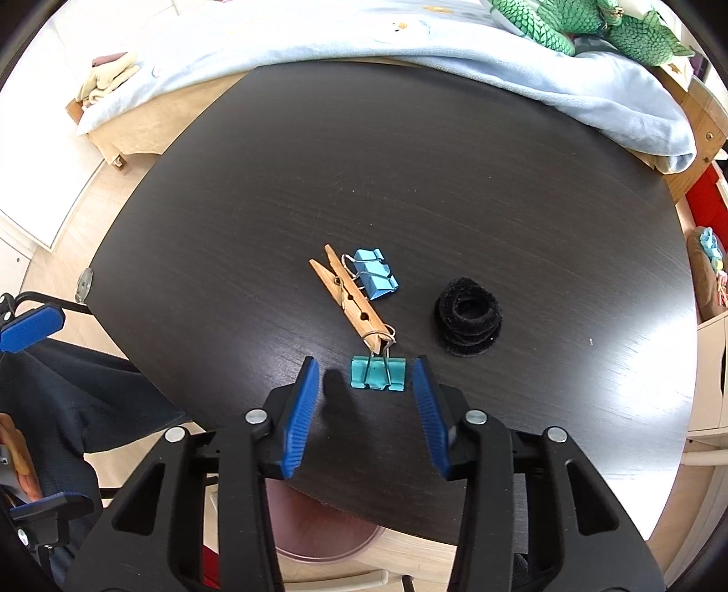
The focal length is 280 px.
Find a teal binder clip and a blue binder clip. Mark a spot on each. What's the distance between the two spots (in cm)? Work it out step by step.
Teal binder clip: at (380, 373), depth ≈ 12.8 cm
Blue binder clip: at (370, 266), depth ≈ 14.5 cm
Difference across the image ≈ 5.2 cm
Depth difference = 14.5 − 12.8 = 1.7 cm
Distance = √(difference across the image² + depth difference²) = √(5.2² + 1.7²) = 5.5 cm
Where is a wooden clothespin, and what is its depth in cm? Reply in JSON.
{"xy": [340, 284], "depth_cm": 13.9}
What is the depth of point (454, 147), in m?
0.19
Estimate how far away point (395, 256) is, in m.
0.16
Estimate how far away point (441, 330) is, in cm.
13.3
